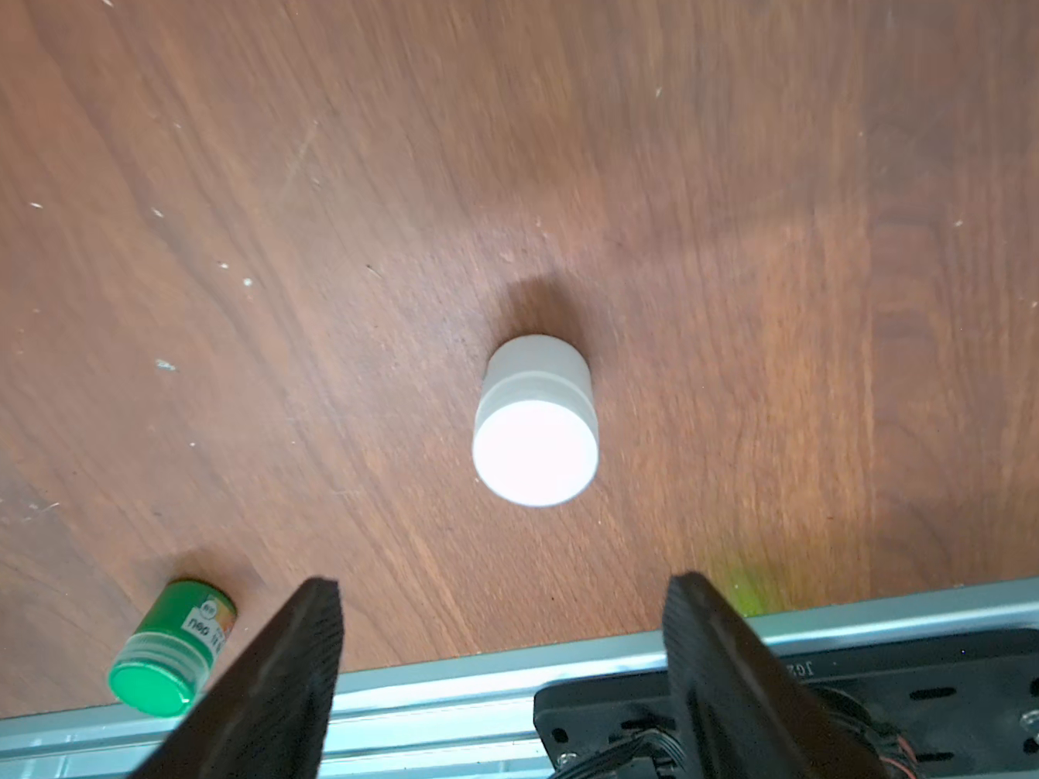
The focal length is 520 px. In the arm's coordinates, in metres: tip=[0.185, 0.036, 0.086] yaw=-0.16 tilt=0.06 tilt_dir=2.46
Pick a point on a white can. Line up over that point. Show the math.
White can: at (536, 436)
Spot straight below the gripper: (524, 455)
Error right in the picture ≈ 0.003 m
Error up in the picture ≈ 0.006 m
Picture right, in the arm's axes = (cos(yaw), sin(yaw)) = (cos(-0.16), sin(-0.16)) = (0.987, -0.159)
Picture up, in the arm's axes = (-sin(yaw), cos(yaw)) = (0.159, 0.987)
Move = error right × picture right + error up × picture up = 0.003 × (0.987, -0.159) + 0.006 × (0.159, 0.987) = (0.004, 0.005) m
New position = tip + move = (0.185, 0.036) + (0.004, 0.005) = (0.189, 0.041) m
Length of the move = √(0.004² + 0.005²) = 0.006 m
Lined up already (within 0.02 m)? 0.006 < 0.02, so yes
